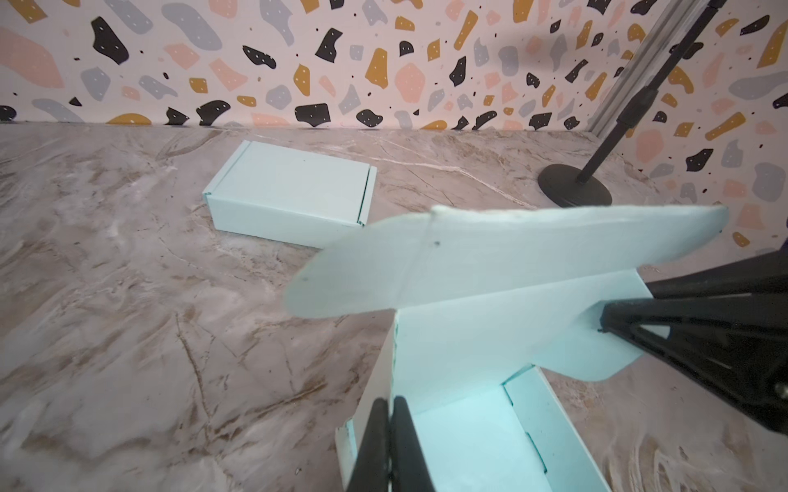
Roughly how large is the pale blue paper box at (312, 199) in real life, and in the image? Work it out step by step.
Real size ≈ 15.8 cm
Edge pixels: (211, 181), (369, 209)
Size in pixels = √((369 − 211)² + (209 − 181)²) = 160 px
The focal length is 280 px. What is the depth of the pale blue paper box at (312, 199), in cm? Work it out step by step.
Depth = focal length × real size / size in pixels = 280 × 15.8 / 160 = 27.6 cm
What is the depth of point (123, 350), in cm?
21.1
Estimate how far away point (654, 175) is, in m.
0.595
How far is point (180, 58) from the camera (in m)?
0.370
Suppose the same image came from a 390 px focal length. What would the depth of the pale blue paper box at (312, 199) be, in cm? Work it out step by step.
Depth = focal length × real size / size in pixels = 390 × 15.8 / 160 = 38.5 cm
